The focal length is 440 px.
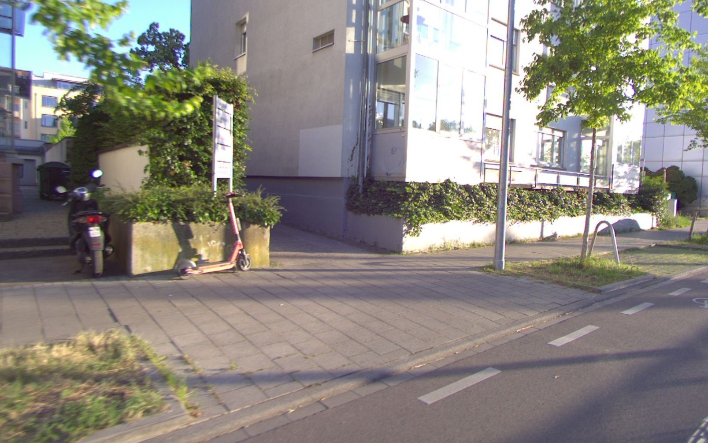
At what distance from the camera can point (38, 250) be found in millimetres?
7076

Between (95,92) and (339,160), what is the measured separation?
25.2 ft

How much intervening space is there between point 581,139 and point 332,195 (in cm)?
1245

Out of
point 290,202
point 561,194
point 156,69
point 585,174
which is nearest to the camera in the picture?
point 156,69

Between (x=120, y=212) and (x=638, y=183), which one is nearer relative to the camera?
(x=120, y=212)

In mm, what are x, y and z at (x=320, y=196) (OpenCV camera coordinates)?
(-857, -647, 11537)

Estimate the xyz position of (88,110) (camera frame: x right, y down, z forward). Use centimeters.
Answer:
(-761, -306, 1266)

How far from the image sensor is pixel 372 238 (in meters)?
10.1

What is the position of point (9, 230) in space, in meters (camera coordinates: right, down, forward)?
(-6.02, 0.14, 7.84)

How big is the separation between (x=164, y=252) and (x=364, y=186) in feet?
18.5

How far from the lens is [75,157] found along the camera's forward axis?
12676 mm

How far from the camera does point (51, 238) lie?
24.6 feet

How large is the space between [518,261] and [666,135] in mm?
37015

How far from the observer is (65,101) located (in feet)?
40.1

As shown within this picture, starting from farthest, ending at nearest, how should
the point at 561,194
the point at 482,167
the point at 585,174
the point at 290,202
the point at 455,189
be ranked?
1. the point at 585,174
2. the point at 561,194
3. the point at 290,202
4. the point at 482,167
5. the point at 455,189

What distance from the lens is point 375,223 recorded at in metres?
9.99

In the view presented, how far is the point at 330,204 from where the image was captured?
36.5ft

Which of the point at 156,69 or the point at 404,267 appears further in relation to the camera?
the point at 404,267

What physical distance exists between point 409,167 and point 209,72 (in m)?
7.71

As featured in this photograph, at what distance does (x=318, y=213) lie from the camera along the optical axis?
37.8 feet

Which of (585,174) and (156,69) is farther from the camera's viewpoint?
(585,174)

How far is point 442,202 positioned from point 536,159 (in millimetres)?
7858

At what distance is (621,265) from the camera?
330 inches
